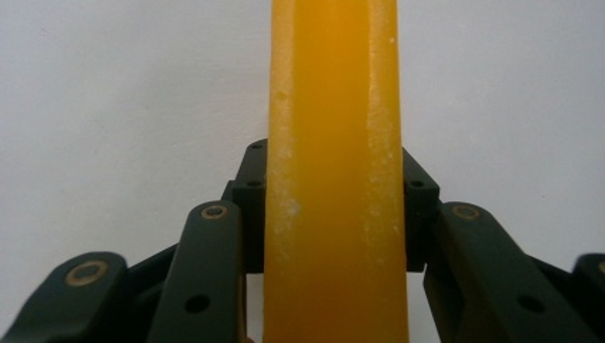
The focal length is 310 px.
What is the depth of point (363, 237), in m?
0.071
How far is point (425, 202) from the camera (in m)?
0.081
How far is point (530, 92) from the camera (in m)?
0.148
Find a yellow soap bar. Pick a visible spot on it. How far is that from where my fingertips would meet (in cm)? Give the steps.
Where the fingertips would meet: at (316, 158), depth ≈ 10.8 cm
Yellow soap bar: at (334, 253), depth ≈ 7.0 cm
Forward = object depth − fingertip depth = 7.0 − 10.8 = -3.8 cm
Right of the fingertips ≈ 0.3 cm
Down from the fingertips ≈ 2.3 cm
Straight-line distance = √(forward² + right² + down²) = √((-3.8)² + 0.3² + 2.3²) = 4.5 cm
